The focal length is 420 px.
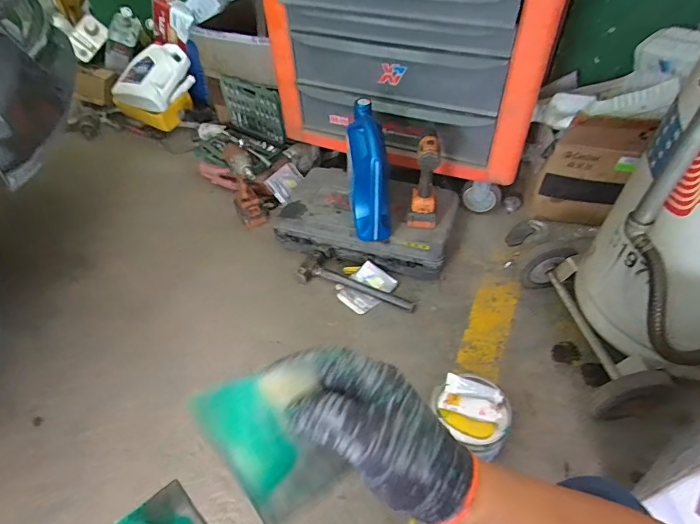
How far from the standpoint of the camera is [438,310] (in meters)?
1.095

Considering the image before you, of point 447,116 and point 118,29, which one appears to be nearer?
point 447,116

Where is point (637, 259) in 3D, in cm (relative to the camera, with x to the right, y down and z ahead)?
(47.2, -0.4, 68.7)

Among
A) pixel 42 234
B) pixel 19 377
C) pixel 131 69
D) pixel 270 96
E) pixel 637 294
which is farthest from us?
pixel 131 69

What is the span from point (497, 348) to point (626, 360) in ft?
0.845

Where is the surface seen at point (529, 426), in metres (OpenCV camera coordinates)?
(0.351, 0.322, 0.819)

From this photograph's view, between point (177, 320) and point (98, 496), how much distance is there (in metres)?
0.428

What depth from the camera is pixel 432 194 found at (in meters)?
1.144

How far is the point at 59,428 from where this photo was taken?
35.19 inches

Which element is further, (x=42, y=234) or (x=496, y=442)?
(x=42, y=234)

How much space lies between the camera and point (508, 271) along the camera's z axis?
3.875 feet

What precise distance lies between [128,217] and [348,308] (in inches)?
29.23

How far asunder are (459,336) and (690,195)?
1.942 ft

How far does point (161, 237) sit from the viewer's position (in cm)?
128.3

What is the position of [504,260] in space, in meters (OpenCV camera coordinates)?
(0.458, -0.004, 1.238)

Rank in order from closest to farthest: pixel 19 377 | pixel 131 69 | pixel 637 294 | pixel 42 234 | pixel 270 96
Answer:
1. pixel 637 294
2. pixel 19 377
3. pixel 42 234
4. pixel 270 96
5. pixel 131 69

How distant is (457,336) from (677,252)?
50.0cm

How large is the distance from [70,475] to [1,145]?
630mm

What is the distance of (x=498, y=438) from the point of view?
75.3cm

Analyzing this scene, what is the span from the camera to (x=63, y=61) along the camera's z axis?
89.0 cm

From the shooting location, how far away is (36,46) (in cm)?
81.9

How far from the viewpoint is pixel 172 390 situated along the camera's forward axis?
0.951 meters

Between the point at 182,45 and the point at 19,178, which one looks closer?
the point at 19,178
